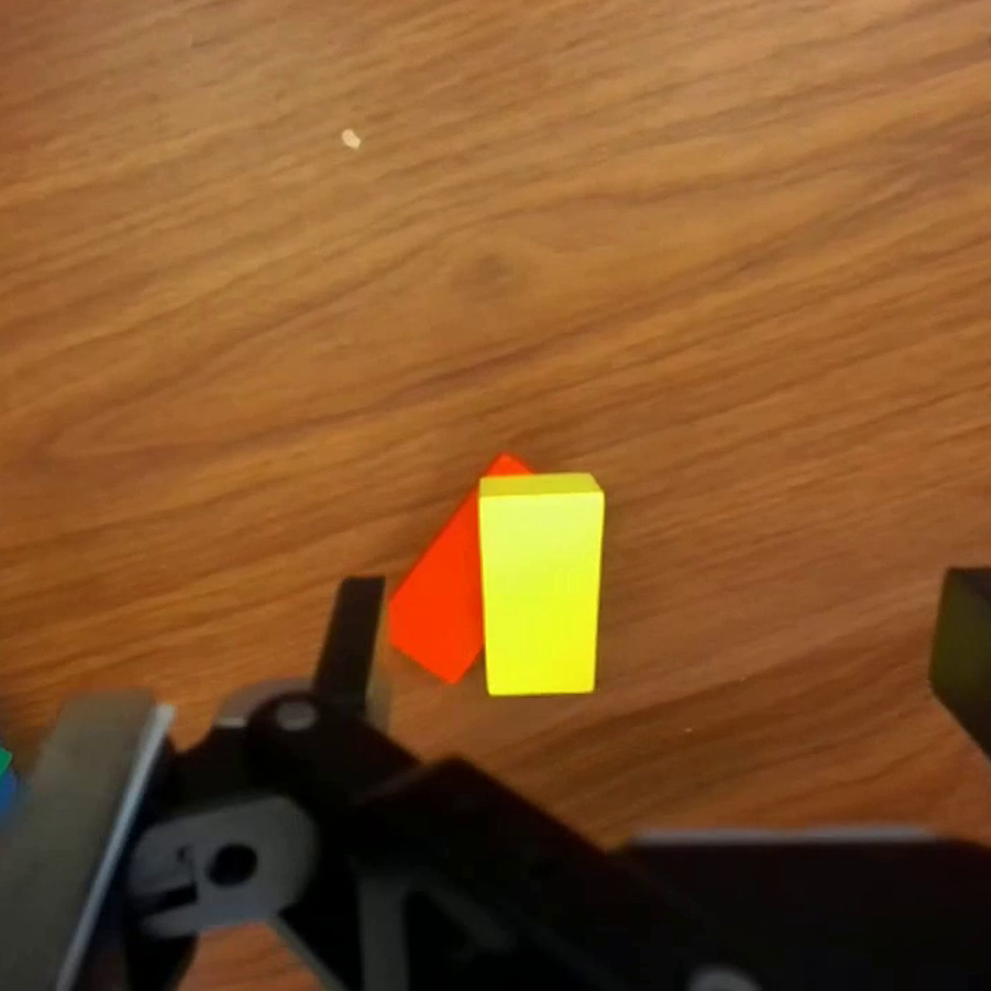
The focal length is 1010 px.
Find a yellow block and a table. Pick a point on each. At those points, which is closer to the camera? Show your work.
Yellow block: pixel (541, 593), depth ≈ 25.2 cm
Table: pixel (810, 368), depth ≈ 28.1 cm
Compare the depths: 25.2 < 28.1
Answer: yellow block
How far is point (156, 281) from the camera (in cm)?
28.1
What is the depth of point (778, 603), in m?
0.294
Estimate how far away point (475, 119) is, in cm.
27.1
